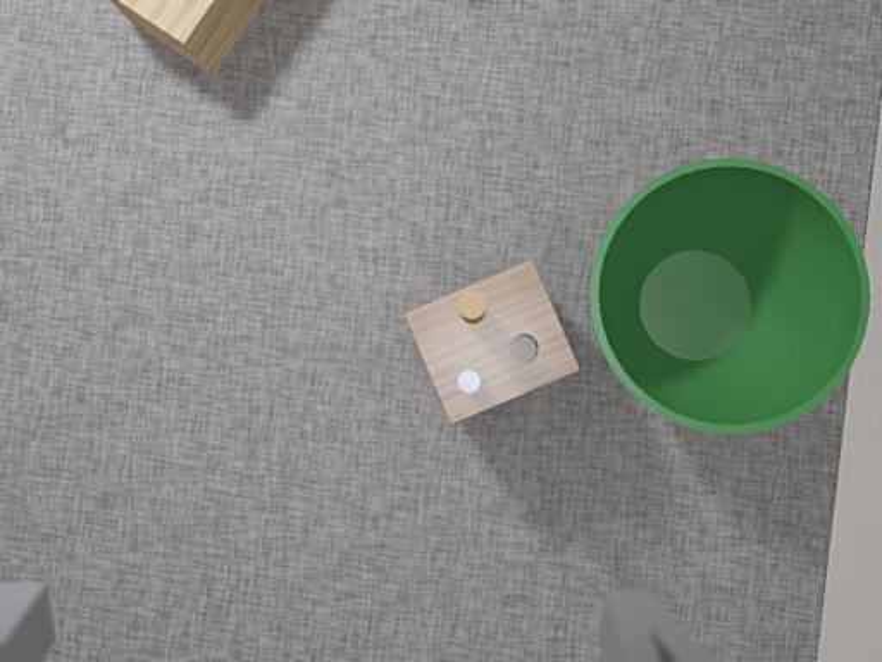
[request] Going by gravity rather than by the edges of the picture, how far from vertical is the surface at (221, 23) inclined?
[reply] 0°
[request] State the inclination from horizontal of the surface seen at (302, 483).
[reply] 0°
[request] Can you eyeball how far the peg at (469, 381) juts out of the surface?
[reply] 1.5 inches
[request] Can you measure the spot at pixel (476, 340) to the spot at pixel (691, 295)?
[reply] 5.3 inches
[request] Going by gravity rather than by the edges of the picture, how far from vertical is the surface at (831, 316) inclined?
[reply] 20°
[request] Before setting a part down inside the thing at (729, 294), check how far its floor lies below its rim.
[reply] 2.5 inches
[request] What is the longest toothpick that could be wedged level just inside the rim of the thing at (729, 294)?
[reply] 4.8 inches
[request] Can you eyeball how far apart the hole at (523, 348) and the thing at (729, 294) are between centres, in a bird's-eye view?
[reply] 3.9 inches
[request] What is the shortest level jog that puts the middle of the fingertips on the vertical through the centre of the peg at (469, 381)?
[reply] 1.0 inches
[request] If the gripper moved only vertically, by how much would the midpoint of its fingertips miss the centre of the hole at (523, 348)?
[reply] 2.1 inches
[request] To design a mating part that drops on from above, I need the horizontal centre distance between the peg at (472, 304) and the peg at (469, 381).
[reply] 1.3 inches
